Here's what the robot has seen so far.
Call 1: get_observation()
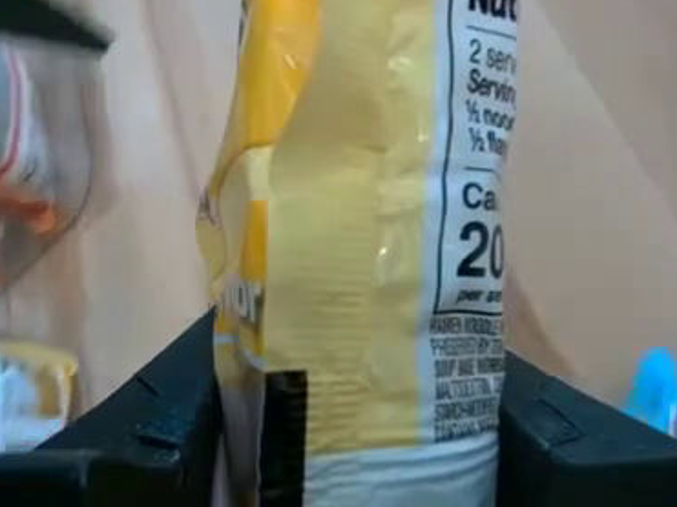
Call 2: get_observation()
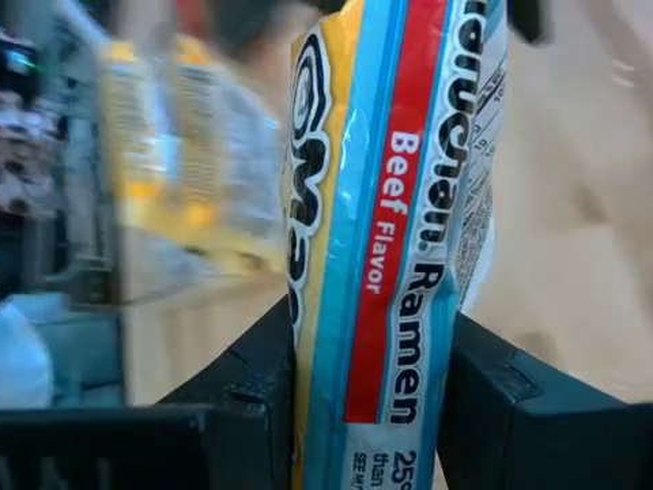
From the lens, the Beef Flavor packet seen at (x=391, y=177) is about 2.5 in away.
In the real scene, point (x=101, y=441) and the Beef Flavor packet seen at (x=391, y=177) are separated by 1.9 in, point to point.
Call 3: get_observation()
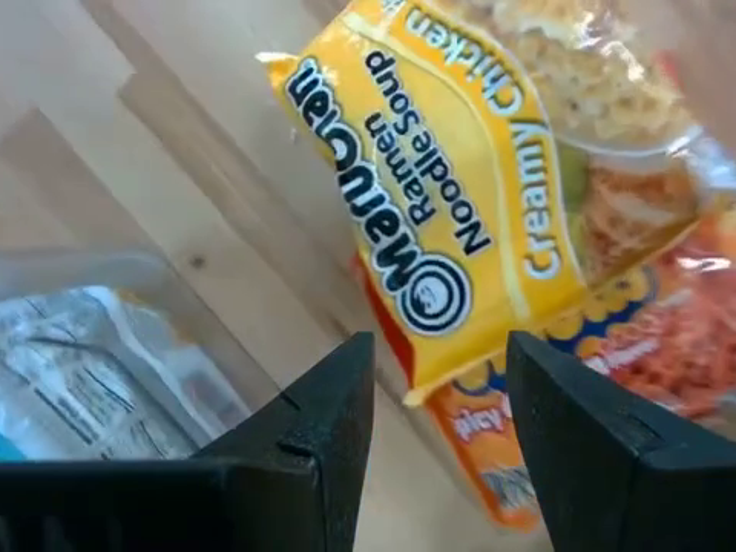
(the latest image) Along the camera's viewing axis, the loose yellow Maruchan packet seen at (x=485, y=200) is 5.4 in out.
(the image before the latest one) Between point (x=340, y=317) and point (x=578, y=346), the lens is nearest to point (x=340, y=317).
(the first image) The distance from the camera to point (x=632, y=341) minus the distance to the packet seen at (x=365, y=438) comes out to 4.0 in.
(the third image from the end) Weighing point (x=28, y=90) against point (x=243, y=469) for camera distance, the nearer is point (x=243, y=469).
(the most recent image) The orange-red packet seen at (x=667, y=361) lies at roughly 5.8 in from the camera.
